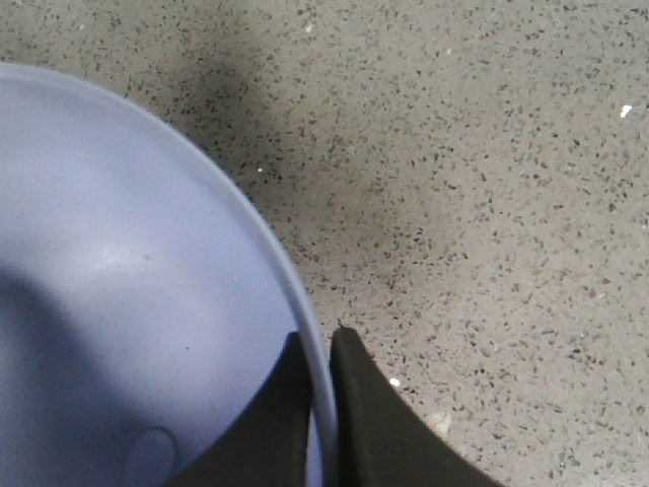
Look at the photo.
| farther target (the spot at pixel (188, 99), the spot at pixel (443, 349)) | spot at pixel (188, 99) |
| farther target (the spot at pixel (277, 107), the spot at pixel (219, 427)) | spot at pixel (277, 107) |
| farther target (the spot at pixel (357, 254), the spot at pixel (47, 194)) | spot at pixel (357, 254) |
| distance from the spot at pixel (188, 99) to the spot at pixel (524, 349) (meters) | 0.182 |
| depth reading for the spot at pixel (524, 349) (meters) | 0.196 |
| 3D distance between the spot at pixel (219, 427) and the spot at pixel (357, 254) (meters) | 0.089 |
